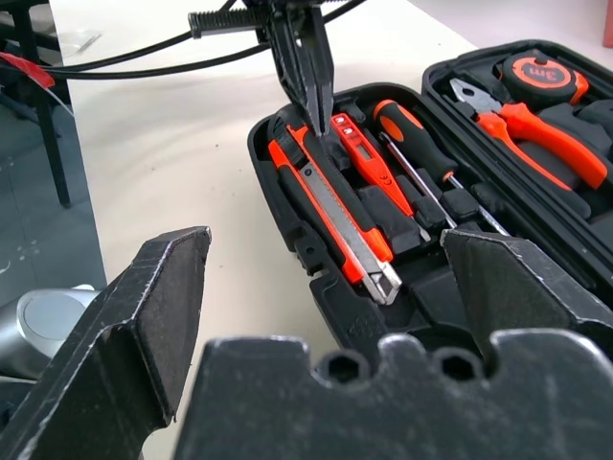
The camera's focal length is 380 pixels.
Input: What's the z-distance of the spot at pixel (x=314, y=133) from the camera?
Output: I'd say 24.6cm.
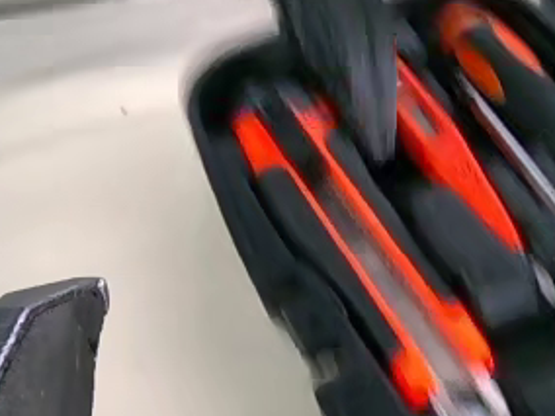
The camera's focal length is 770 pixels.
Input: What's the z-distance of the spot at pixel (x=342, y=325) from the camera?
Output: I'd say 21.2cm.
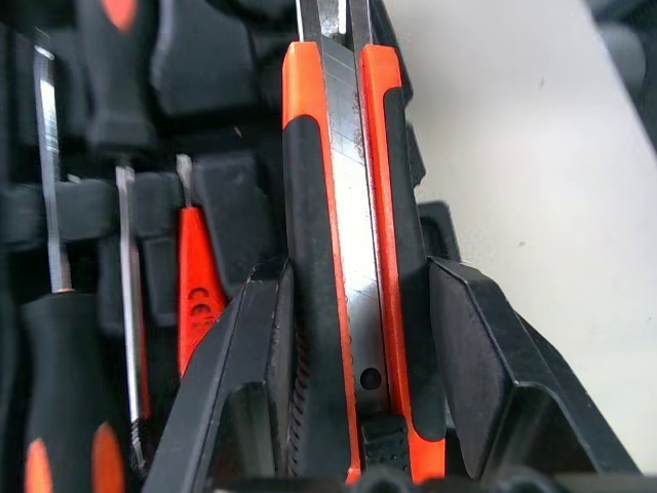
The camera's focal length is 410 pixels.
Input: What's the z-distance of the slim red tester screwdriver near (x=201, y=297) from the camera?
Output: I'd say 11.7cm.
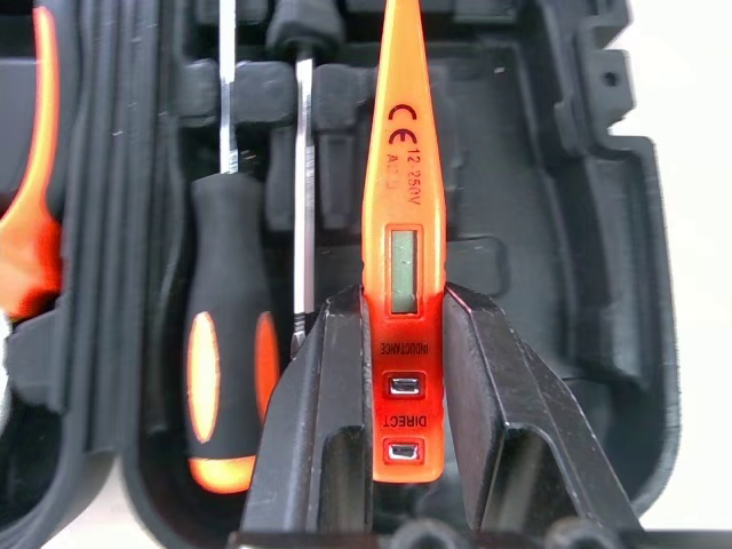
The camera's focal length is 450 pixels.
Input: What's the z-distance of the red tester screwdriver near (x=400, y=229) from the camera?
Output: I'd say 8.9cm.
